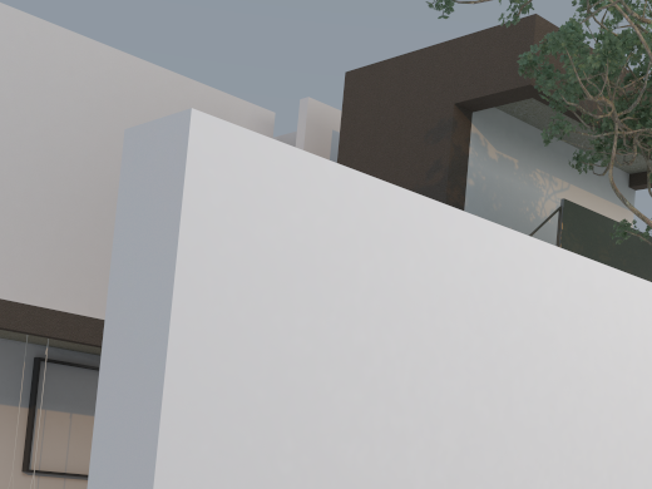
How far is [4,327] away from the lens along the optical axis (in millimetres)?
10005

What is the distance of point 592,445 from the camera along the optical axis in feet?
20.9

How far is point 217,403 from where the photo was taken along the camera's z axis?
4.52 meters

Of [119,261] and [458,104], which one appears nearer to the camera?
[119,261]

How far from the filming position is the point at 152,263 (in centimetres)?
458

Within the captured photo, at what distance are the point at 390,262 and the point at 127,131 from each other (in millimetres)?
1357

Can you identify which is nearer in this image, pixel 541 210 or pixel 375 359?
pixel 375 359

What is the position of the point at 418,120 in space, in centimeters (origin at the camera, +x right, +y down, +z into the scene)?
(101, -133, 1252)

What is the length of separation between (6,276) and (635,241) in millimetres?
6895

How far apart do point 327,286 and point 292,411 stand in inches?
23.7

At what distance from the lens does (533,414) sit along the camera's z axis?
600cm

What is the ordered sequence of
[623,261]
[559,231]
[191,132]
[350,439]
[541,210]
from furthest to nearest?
1. [541,210]
2. [623,261]
3. [559,231]
4. [350,439]
5. [191,132]

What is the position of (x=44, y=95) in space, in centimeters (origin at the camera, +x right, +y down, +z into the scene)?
(-316, -164, 1283)

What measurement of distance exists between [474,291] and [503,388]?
0.55 metres

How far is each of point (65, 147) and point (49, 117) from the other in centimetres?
37

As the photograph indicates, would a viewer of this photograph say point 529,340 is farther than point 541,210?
No

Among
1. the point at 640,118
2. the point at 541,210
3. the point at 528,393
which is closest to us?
the point at 528,393

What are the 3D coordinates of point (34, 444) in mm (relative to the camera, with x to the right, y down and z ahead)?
(-3256, 2209, 12160)

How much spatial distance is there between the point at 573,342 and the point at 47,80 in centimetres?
832

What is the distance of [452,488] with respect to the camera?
5.48m

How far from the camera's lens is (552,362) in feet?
20.2

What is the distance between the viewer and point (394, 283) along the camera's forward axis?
17.5 ft

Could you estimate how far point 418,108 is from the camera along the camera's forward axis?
1257 centimetres
